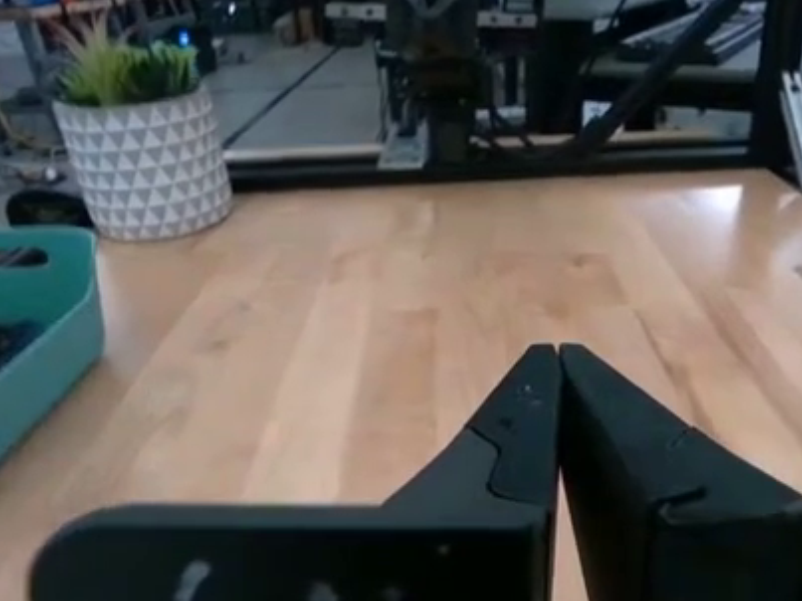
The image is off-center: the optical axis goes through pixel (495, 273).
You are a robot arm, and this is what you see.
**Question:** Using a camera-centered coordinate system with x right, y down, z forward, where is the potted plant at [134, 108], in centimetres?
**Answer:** (-30.7, -14.0, 54.5)

